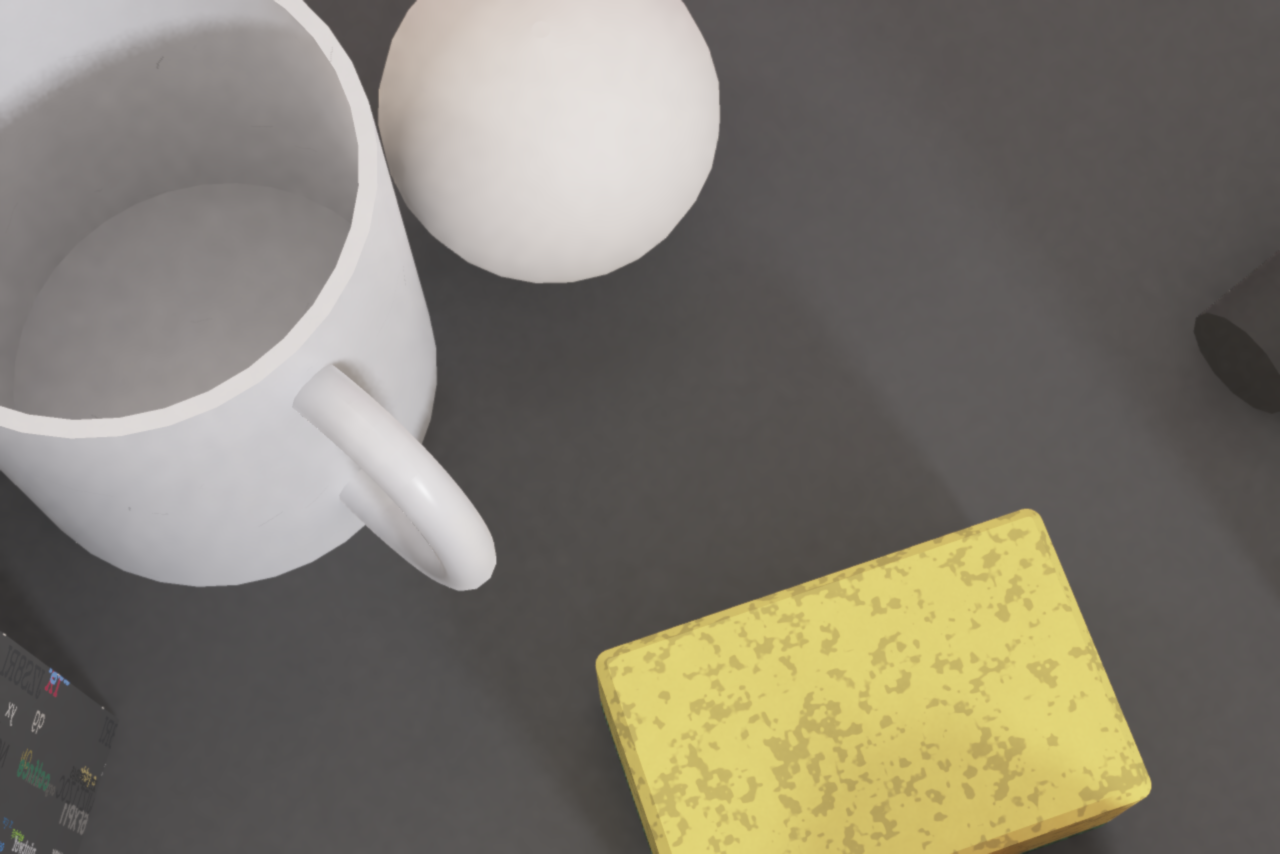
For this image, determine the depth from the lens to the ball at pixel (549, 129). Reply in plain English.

The ball at pixel (549, 129) sits about 15.3 in away.

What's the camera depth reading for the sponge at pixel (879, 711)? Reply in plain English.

It's 14.9 in away.

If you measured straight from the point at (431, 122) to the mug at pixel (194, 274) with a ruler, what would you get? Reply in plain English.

approx 3.0 in

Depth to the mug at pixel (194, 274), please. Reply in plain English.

Its depth is about 17.4 in.

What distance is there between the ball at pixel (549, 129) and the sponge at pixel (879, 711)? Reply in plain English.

Estimated: 4.7 in.

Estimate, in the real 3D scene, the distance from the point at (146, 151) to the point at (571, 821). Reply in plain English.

6.2 in

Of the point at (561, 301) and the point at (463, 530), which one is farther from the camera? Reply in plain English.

It's the point at (561, 301).

